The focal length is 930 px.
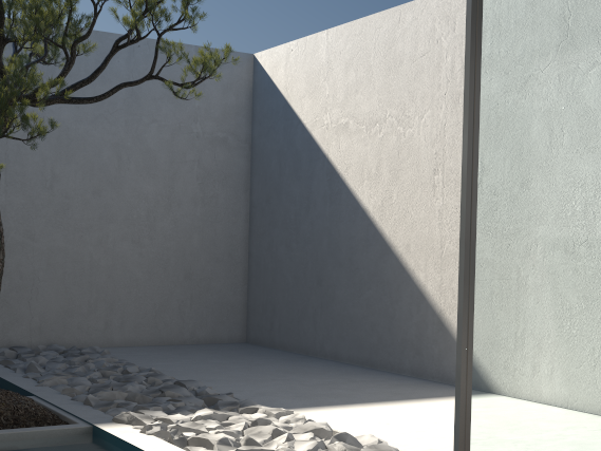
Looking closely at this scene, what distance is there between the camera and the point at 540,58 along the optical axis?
9.01ft

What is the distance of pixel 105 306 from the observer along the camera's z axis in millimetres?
8143

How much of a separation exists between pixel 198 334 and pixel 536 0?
20.8ft

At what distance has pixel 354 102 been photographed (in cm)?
753

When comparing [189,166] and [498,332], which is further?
[189,166]

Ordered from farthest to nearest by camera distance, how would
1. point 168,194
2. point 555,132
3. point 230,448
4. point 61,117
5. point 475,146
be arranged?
1. point 168,194
2. point 61,117
3. point 230,448
4. point 555,132
5. point 475,146

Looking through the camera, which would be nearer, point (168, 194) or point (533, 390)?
point (533, 390)

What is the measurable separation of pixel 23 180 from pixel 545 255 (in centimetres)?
589

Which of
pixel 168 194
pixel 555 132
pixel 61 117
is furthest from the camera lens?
pixel 168 194

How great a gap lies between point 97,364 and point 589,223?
4628 millimetres

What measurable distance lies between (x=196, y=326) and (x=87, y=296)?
1.10 m

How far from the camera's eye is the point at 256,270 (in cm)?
878

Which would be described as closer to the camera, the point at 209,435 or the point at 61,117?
the point at 209,435

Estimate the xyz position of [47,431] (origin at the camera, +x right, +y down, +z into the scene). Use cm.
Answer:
(-124, 101, 453)

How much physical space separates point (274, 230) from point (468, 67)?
5.99 m

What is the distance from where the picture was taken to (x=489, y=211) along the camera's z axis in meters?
2.64

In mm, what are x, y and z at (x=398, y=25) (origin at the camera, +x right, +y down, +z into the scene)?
(736, -1495, 7076)

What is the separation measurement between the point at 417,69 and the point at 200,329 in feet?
10.7

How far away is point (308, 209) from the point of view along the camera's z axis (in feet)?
26.4

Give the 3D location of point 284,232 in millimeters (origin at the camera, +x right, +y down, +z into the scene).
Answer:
(-142, 67, 8358)

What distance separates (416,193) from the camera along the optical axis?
22.4 feet

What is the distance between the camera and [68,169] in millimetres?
7984

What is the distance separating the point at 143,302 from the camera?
834cm
